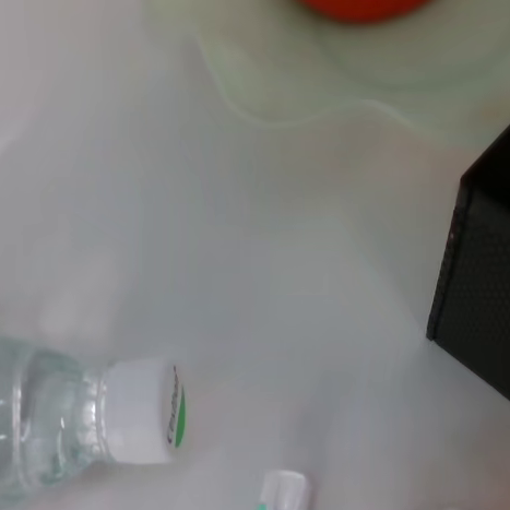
required jaw opening for the bottle cap @ (144,379) (cm) ... 3
